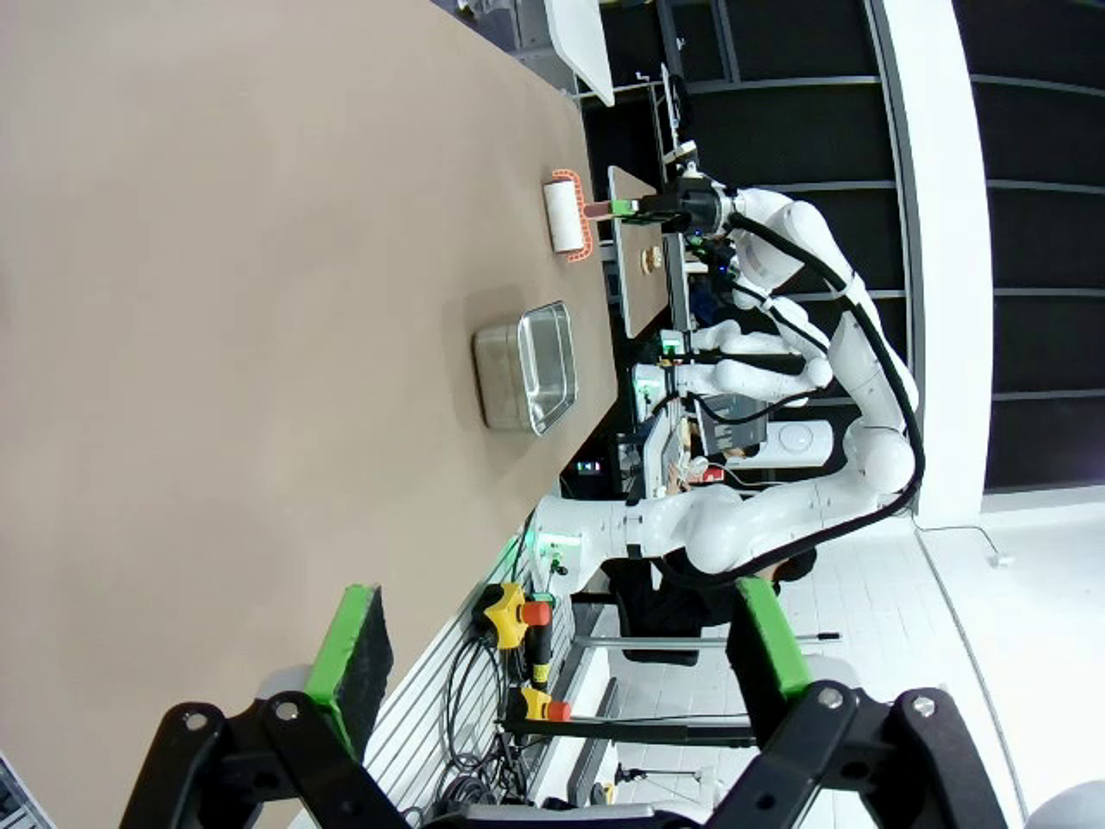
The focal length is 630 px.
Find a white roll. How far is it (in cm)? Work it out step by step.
Location: (565, 223)
Edges: (558, 182), (571, 250)
Apparent size = √((571 - 558)² + (250 - 182)²) = 69 px
Actual size ≈ 10.4 cm
Distance = focal length × actual size / apparent size = 630 × 10.4 / 69 = 95.0 cm
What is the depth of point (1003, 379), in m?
3.75
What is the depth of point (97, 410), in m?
0.23
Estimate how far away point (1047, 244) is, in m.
3.39
